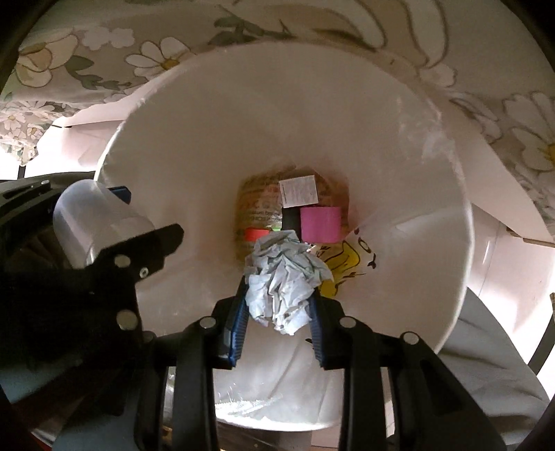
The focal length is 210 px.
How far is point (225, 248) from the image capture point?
30.7 cm

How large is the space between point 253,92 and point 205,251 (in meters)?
0.196

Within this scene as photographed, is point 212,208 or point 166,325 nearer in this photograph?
point 166,325

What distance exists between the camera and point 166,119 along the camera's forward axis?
119 millimetres

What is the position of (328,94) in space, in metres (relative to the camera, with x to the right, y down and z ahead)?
(0.028, -0.081, 0.105)

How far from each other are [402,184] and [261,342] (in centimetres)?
17.6

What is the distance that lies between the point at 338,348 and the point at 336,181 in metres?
0.239

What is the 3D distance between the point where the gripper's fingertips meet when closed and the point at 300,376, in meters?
0.084

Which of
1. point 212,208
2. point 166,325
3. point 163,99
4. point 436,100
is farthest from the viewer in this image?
point 212,208

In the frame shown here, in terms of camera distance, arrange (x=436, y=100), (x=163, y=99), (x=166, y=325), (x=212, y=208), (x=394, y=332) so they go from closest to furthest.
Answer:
(x=436, y=100), (x=163, y=99), (x=394, y=332), (x=166, y=325), (x=212, y=208)

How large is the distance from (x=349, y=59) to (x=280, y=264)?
10.3cm

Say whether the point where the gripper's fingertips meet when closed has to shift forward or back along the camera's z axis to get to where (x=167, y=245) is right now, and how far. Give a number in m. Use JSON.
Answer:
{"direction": "back", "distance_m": 0.034}

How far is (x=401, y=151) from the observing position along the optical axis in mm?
102

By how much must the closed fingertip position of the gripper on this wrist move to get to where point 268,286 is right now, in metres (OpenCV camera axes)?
(-0.006, -0.012, -0.037)

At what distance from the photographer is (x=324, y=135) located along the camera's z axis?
163 mm

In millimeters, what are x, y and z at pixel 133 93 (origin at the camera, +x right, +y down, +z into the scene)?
(-109, -102, 104)

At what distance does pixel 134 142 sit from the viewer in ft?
0.378

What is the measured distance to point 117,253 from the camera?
0.068m

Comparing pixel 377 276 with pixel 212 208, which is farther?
pixel 212 208

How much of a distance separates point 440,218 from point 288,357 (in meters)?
0.162

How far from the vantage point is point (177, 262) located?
0.203 metres

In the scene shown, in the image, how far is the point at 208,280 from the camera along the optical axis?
0.741 feet

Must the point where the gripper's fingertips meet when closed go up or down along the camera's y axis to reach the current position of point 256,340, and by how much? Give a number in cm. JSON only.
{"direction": "down", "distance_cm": 6.7}

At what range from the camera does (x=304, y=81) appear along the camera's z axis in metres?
0.100

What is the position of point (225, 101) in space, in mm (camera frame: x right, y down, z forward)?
(-38, -90, 125)

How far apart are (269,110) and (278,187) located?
209mm

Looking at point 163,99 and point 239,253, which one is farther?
point 239,253
